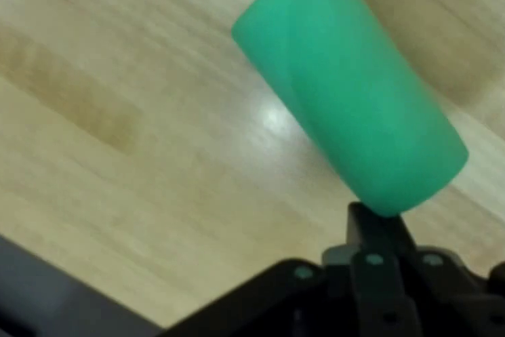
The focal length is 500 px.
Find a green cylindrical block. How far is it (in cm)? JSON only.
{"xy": [310, 36], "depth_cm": 13.9}
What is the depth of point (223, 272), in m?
0.259
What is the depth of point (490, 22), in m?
0.168
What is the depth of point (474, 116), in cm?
18.8
